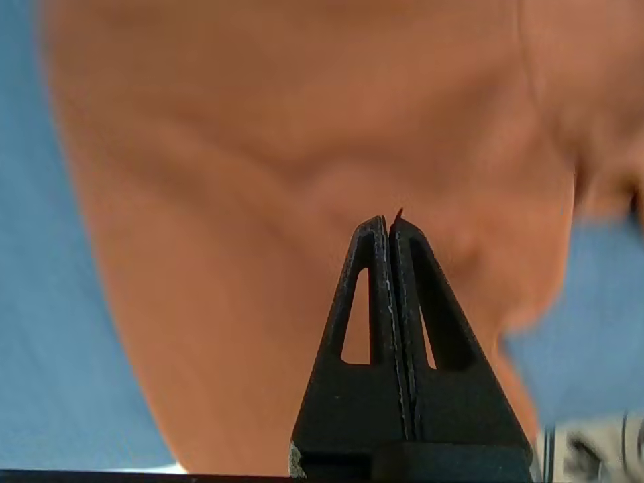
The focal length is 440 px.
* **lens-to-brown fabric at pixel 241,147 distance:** 20cm
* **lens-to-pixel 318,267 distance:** 23cm
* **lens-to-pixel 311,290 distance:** 23cm
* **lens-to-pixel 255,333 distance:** 23cm
